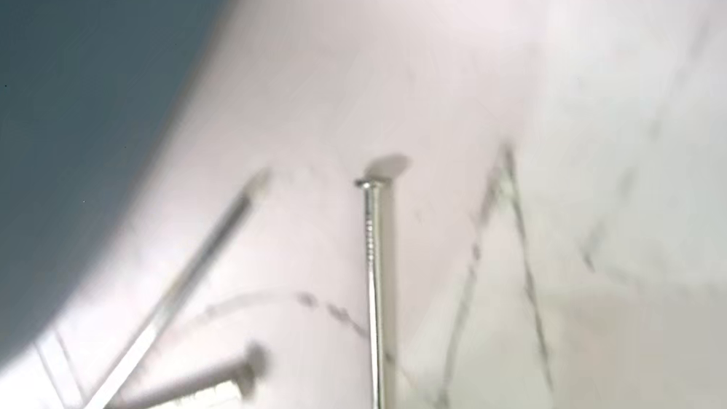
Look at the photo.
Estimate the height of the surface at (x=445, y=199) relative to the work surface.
It's 0.000 m up.
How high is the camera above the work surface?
It's 0.092 m up.
